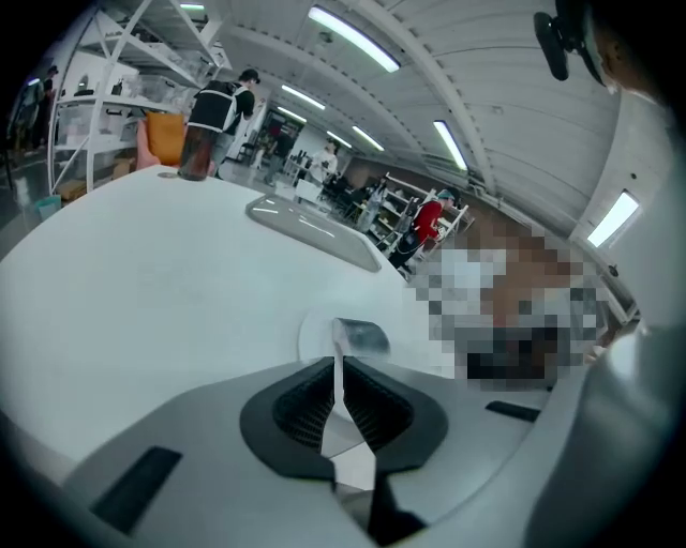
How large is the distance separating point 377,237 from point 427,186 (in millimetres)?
2025

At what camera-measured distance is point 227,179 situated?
262.5cm

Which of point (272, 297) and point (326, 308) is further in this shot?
point (326, 308)

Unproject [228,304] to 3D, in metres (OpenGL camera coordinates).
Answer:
(-0.116, -0.031, -0.146)

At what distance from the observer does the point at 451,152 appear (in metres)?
2.135

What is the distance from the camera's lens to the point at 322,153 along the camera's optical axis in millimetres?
2488

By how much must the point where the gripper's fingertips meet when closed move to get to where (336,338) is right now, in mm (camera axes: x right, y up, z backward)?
(-14, -17, -61)

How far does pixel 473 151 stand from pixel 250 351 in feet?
12.368

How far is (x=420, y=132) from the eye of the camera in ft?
8.977

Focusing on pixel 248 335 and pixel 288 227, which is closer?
pixel 248 335

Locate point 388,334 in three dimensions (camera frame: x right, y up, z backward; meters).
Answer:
(0.074, -0.095, -0.243)

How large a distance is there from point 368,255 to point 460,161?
3354 millimetres

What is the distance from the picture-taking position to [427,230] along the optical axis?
5.210ft

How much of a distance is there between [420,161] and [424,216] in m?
3.675

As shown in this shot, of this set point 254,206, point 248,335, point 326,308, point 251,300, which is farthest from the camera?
point 254,206

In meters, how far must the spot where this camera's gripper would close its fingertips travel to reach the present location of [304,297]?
0.122

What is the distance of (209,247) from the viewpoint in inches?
7.28

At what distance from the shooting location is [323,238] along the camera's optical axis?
40.9 cm

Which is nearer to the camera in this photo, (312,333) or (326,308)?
(312,333)

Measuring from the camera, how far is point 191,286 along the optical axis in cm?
13.2

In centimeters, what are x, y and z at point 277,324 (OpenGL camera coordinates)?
(-6.8, -5.3, -16.0)

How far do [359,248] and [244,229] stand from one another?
0.331 m

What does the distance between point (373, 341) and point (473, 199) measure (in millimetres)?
4643

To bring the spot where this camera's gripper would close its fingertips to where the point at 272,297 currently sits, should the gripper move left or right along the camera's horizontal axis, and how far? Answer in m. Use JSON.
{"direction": "left", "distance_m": 0.091}

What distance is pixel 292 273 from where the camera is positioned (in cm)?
23.9

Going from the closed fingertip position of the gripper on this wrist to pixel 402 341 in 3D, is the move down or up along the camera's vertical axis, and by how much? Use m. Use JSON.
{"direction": "down", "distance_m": 0.057}

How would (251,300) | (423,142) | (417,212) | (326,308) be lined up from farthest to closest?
(423,142) → (417,212) → (326,308) → (251,300)
